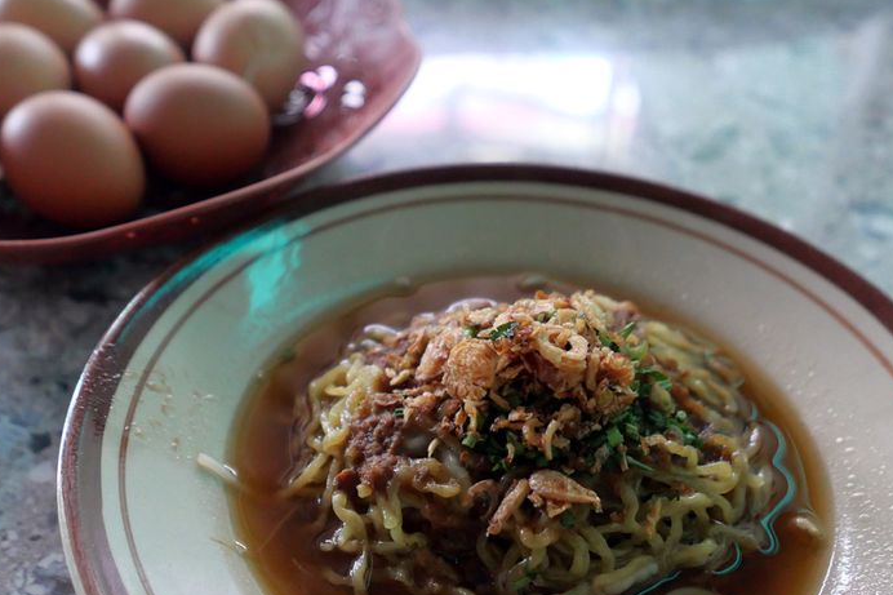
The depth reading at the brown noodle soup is three hundred thirty-four millimetres.
